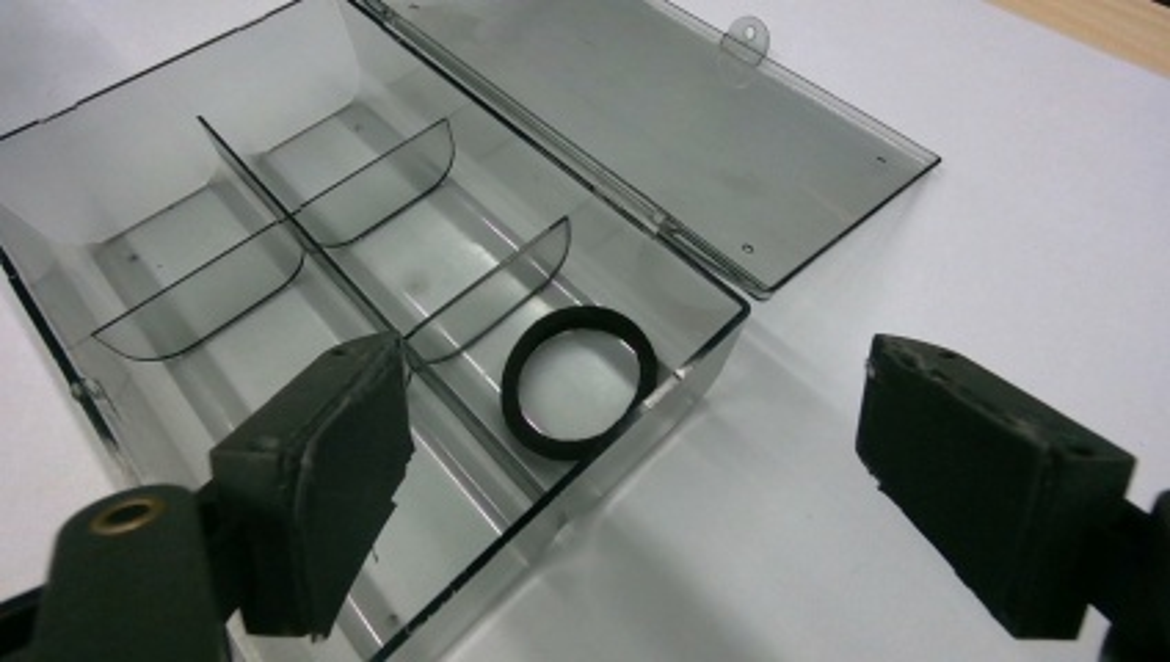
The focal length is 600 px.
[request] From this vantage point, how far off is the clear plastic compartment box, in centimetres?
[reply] Around 20.8cm.
